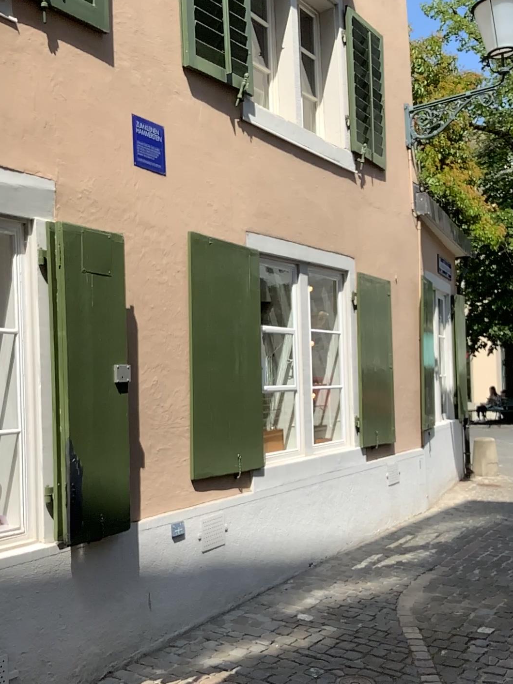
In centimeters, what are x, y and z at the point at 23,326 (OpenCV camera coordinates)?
(-108, -7, 363)

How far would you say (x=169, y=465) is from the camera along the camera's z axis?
442 cm

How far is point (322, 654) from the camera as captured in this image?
13.2ft

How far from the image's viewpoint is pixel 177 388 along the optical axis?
4500mm

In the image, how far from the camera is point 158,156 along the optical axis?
4.45 metres

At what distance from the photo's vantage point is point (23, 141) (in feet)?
11.9

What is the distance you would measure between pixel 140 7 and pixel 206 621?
3.54 meters

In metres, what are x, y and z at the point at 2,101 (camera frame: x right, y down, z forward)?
(-1.14, -1.08, 3.54)

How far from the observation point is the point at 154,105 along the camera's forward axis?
14.8 ft

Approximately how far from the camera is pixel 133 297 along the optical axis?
4.20 meters

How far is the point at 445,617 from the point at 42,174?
129 inches

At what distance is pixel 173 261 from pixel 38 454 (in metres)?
1.46

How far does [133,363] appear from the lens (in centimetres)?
416

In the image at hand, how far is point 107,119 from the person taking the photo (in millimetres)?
4128

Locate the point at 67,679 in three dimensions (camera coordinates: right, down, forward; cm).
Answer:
(-89, 159, 362)
